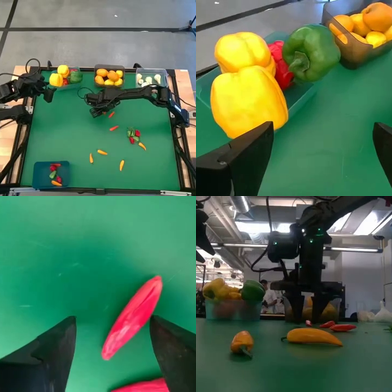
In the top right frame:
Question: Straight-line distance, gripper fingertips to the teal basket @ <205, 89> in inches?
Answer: 8.0 in.

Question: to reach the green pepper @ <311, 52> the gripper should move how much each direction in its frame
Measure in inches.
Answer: 0.2 in to the left, 1.4 in up, 5.3 in forward.

